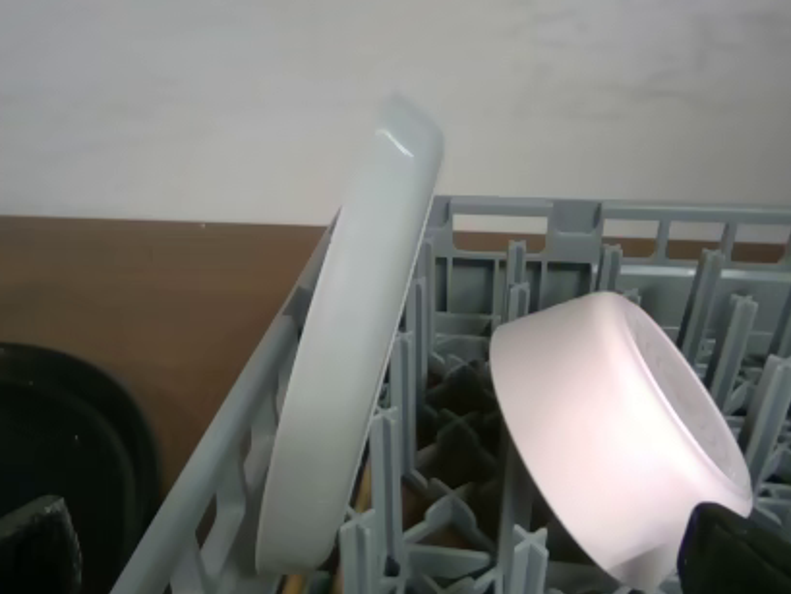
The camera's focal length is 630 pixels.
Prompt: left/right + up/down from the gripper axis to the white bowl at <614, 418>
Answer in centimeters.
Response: 8.2 right, 5.3 down

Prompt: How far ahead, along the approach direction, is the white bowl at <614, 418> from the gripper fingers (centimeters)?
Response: 10.6

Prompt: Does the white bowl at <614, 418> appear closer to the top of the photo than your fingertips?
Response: yes

